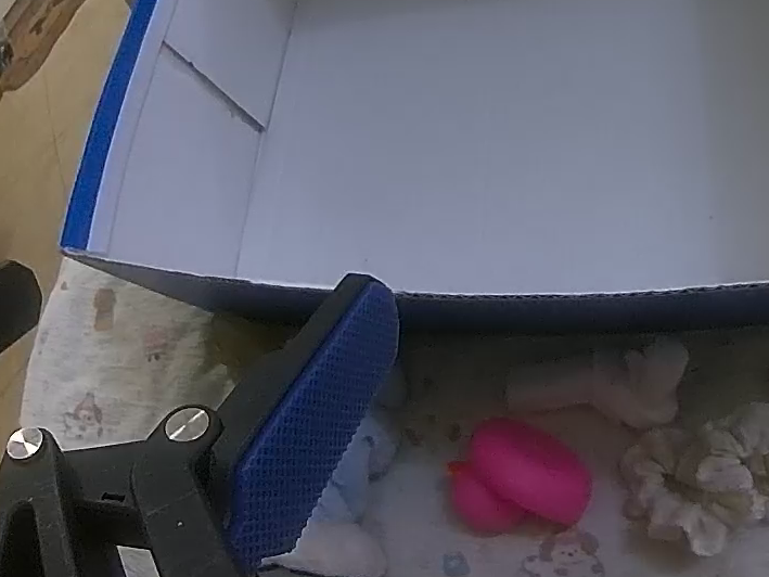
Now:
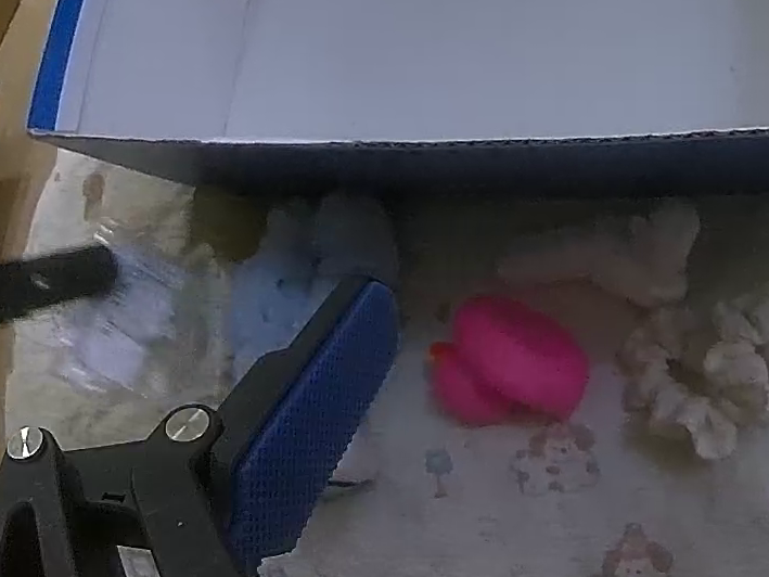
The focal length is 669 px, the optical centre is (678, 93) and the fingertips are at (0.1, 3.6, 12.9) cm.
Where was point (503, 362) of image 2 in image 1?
[513, 476]
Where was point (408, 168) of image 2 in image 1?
[428, 313]
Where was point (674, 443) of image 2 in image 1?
[670, 544]
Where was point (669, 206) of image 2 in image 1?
[659, 341]
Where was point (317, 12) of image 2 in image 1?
[326, 155]
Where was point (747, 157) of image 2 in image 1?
[731, 306]
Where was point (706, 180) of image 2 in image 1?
[691, 319]
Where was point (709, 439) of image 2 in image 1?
[703, 539]
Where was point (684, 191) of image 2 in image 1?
[673, 329]
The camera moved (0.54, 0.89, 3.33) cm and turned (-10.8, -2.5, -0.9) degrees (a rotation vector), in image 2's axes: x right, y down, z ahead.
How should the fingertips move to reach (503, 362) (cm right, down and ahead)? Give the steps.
Same point in image 1: (513, 476)
Lens distortion: too large to triangulate
Estimated depth ≈ 18.6 cm
Right of the camera ≈ -5.3 cm
Down from the camera ≈ 8.1 cm
From the fingertips = (right, down, depth) − fingertips = (-5.3, 8.1, 18.6) − (0.1, 3.6, 12.9) = (-5.4, 4.5, 5.7) cm
Between the fingers? no
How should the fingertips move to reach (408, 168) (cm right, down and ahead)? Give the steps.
Same point in image 1: (428, 313)
Lens distortion: too large to triangulate
Estimated depth ≈ 17.7 cm
Right of the camera ≈ -7.6 cm
Down from the camera ≈ 2.1 cm
From the fingertips = (right, down, depth) − fingertips = (-7.6, 2.1, 17.7) − (0.1, 3.6, 12.9) = (-7.7, -1.5, 4.8) cm
Between the fingers? no
